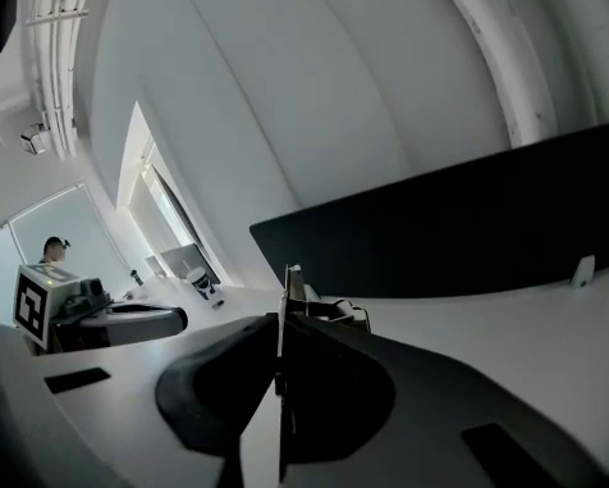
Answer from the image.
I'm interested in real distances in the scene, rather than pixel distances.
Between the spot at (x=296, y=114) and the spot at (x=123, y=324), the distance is 493 millimetres.
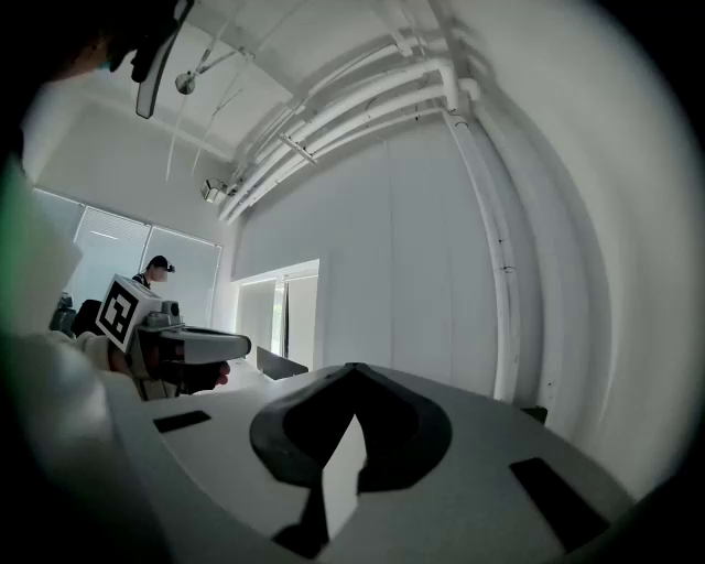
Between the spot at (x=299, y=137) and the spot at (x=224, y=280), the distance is 2418 millimetres.
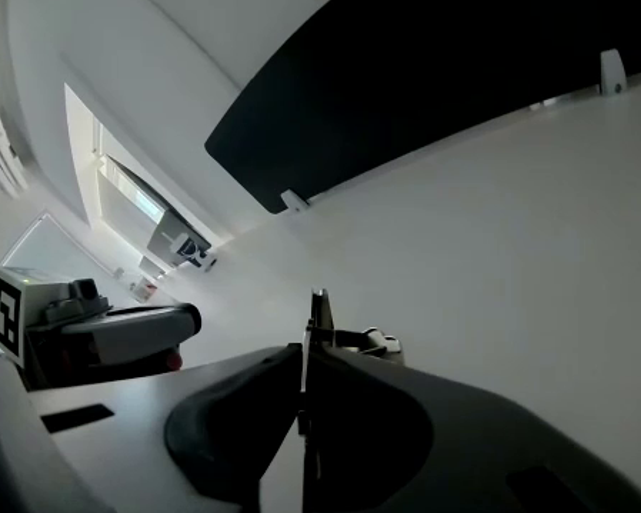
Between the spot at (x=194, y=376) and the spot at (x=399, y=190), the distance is 331 millimetres.
